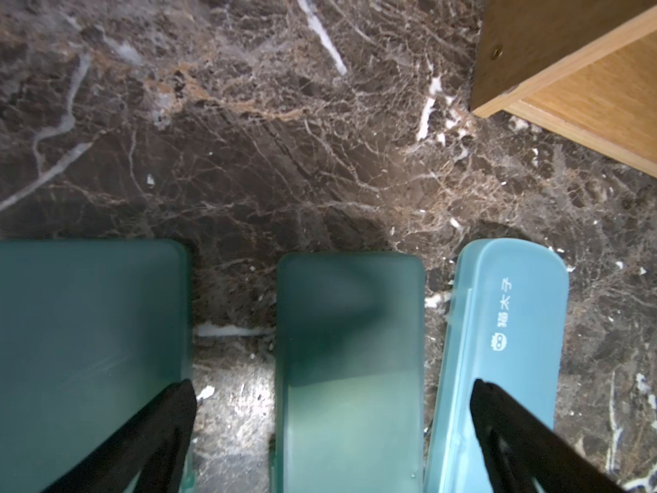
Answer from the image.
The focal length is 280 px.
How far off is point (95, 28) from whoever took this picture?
Roughly 120mm.
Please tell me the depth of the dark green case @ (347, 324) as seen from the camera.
Roughly 121mm.
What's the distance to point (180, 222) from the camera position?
Roughly 129mm.
